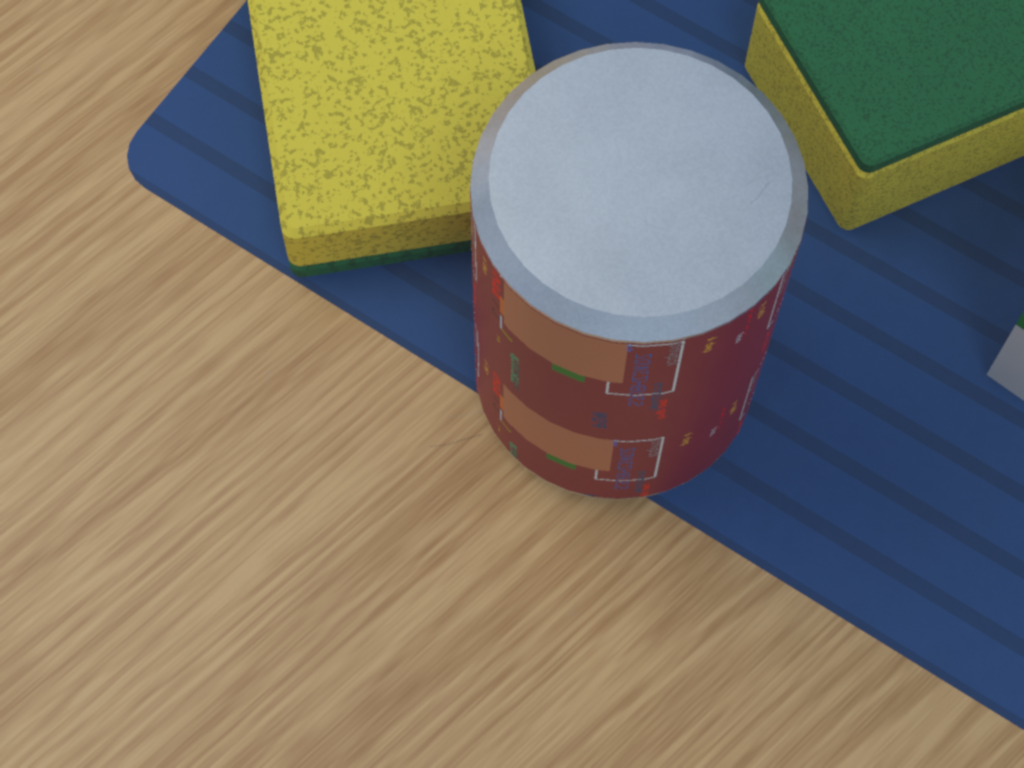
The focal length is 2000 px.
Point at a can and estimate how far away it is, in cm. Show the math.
Pixel: (629, 264)
Opposite edges: (472, 271), (791, 271)
Span in the image = 791 - 472 = 319 px
Physical span ≈ 7.2 cm
Depth = focal length * physical span / span in the image = 2000 * 7.2 / 319 = 45.1 cm
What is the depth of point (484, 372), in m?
0.499
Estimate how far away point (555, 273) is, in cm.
42.5
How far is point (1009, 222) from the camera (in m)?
0.553
